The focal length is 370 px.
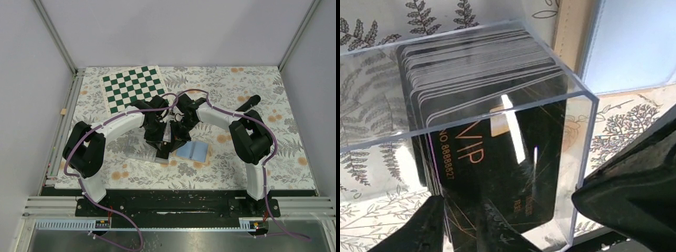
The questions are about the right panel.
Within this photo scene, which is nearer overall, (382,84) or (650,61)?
(382,84)

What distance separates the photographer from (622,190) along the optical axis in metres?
0.12

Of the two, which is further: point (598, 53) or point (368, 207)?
point (368, 207)

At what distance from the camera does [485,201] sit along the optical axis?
0.14 m

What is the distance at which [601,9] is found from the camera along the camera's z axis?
0.17 meters

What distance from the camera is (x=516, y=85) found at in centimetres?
13.5

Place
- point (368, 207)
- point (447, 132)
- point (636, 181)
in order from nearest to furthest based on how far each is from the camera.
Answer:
point (636, 181) → point (447, 132) → point (368, 207)

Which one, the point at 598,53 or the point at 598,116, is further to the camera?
the point at 598,116

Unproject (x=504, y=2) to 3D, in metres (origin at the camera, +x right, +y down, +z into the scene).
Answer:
(-0.002, -0.052, 0.161)

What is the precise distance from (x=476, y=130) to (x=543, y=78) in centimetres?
3.1

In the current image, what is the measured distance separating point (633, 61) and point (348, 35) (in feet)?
0.43

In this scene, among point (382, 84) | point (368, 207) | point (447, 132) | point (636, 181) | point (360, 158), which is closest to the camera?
point (636, 181)

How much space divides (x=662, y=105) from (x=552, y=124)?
123mm

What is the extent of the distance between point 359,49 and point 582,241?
0.24 metres

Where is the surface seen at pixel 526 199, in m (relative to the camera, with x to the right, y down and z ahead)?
(0.007, 0.031, 0.155)

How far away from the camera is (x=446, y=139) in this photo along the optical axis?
0.13 metres

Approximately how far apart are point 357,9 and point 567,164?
102 millimetres

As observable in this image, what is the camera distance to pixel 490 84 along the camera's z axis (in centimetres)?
13.5

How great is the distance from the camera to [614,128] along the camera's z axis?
23.2cm

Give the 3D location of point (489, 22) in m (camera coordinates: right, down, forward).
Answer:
(-0.009, -0.044, 0.164)

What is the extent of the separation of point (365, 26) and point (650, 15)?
0.12 metres

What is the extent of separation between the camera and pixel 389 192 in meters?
0.21

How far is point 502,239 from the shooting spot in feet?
0.31
